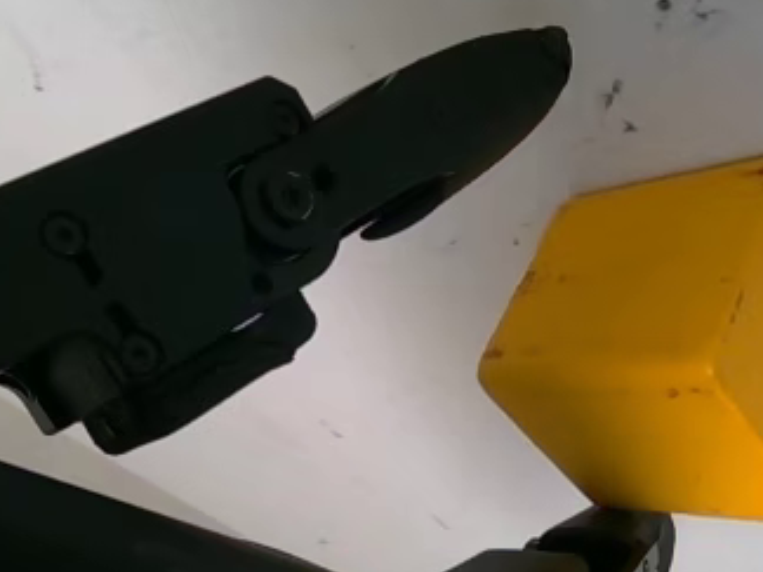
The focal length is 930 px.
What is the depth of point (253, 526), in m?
0.597
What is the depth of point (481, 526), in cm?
38.4
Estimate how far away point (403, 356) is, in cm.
29.1
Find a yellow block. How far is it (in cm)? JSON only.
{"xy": [686, 344], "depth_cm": 14.1}
